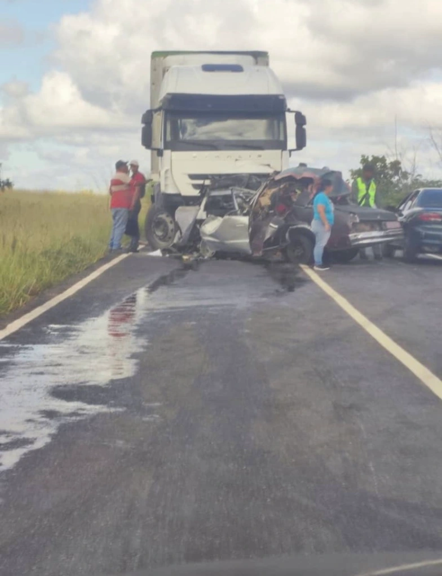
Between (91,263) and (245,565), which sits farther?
(91,263)

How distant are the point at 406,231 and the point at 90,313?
8795mm

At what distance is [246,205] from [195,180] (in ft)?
7.94

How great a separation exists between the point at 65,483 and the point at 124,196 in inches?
671

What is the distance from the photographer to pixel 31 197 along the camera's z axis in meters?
40.2

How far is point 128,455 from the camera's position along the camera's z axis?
5.93m

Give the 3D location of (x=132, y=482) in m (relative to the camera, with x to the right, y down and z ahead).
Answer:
(-0.43, 0.96, 5.38)

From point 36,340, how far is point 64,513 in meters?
5.59

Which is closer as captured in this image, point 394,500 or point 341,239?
point 394,500

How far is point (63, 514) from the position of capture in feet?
16.0

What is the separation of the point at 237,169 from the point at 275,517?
1687 cm

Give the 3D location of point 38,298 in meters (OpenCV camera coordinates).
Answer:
(-2.35, 0.14, 14.08)

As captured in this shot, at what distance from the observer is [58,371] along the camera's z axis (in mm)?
8609

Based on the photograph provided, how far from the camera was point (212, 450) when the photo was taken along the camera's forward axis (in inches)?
237

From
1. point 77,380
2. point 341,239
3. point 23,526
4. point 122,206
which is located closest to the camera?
point 23,526

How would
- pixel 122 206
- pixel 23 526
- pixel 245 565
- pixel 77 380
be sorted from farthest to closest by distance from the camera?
pixel 122 206
pixel 77 380
pixel 23 526
pixel 245 565

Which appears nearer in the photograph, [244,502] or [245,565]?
[245,565]

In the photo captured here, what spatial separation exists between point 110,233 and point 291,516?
2141 cm

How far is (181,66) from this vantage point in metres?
22.1

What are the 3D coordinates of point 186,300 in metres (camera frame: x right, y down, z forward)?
(-0.43, 0.16, 13.63)

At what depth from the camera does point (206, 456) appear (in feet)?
19.4

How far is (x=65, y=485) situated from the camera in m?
5.36

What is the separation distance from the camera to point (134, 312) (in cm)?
1246
